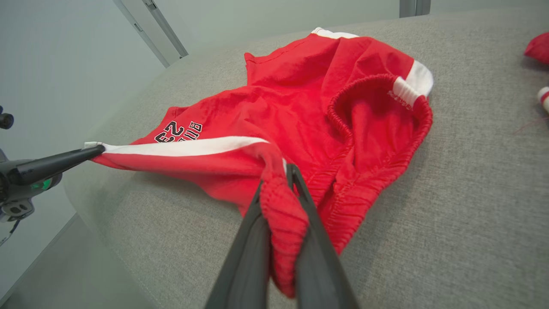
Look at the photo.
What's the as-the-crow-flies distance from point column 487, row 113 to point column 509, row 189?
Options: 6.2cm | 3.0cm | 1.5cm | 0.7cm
6.2cm
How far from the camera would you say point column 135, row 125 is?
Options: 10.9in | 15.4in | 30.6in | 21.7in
15.4in
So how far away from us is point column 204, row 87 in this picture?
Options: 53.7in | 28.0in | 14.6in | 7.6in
14.6in
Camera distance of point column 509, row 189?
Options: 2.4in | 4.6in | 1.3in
4.6in
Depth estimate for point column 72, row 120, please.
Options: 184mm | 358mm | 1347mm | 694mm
694mm
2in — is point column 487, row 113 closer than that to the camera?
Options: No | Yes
No
